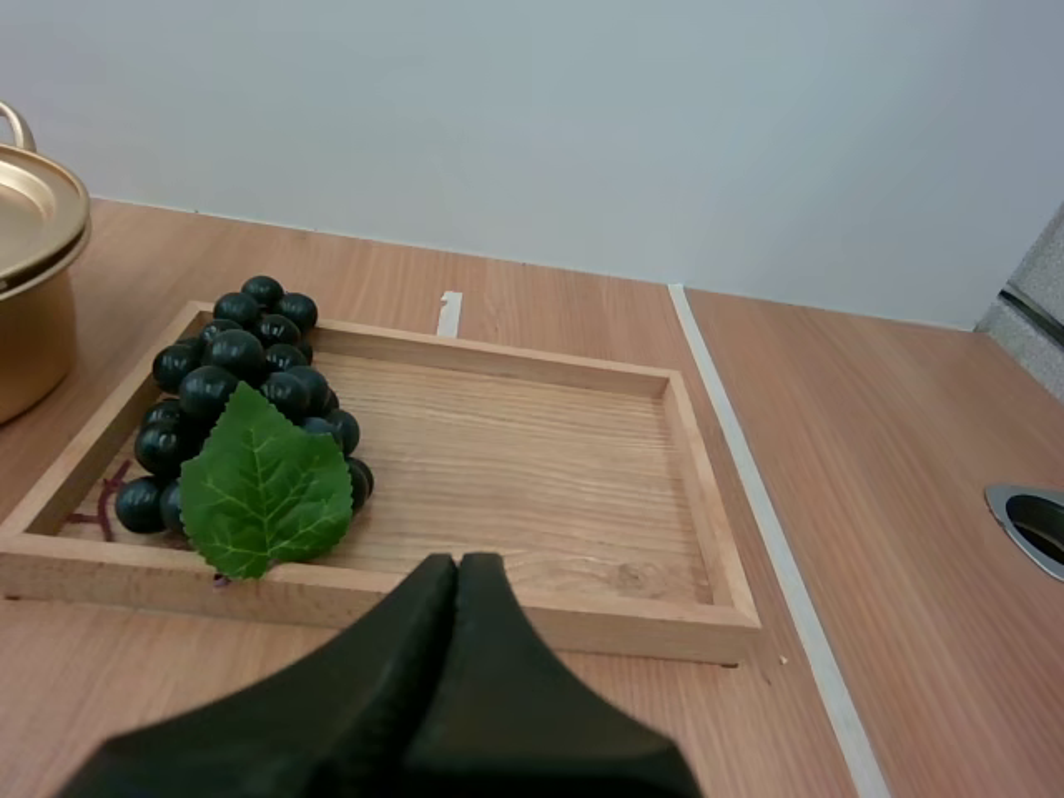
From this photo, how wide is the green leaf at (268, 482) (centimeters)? 5.4cm
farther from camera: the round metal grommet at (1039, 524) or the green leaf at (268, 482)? The round metal grommet
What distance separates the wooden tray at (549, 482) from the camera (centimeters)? 29.4cm
